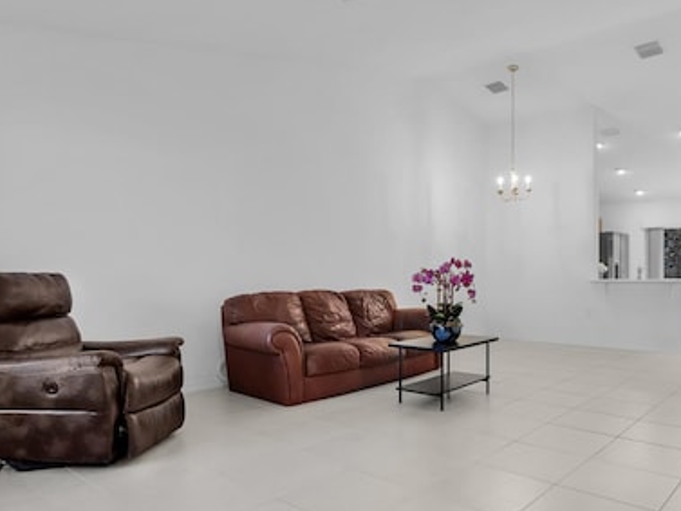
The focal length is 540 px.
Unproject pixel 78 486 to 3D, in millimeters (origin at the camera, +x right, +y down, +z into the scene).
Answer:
(-1275, 1152, 2832)

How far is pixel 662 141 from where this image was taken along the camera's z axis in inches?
302

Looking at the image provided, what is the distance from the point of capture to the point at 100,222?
14.8ft

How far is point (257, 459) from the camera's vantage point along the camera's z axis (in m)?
3.03

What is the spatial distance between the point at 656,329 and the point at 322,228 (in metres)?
4.37

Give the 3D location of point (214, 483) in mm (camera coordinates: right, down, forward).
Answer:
(-610, 1132, 2735)

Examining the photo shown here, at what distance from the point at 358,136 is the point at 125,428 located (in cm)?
412

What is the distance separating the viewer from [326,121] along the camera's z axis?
5.92m

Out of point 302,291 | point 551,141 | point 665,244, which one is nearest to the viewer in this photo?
point 302,291

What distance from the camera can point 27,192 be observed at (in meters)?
4.23

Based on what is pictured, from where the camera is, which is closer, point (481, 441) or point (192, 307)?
point (481, 441)

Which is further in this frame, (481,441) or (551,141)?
(551,141)

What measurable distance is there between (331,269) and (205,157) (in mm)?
1728

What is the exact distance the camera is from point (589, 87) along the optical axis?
6207 millimetres

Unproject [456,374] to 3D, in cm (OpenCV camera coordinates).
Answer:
(103, 105, 459)

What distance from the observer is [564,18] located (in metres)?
4.53

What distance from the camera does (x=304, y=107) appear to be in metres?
5.74

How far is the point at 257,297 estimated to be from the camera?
492 cm

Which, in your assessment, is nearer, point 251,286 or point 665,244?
point 251,286

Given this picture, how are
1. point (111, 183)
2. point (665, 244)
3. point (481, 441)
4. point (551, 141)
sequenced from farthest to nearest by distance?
point (665, 244) > point (551, 141) > point (111, 183) > point (481, 441)

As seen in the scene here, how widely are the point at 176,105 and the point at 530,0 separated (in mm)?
3080

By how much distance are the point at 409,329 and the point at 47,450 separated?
3.41m

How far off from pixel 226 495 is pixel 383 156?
469 cm
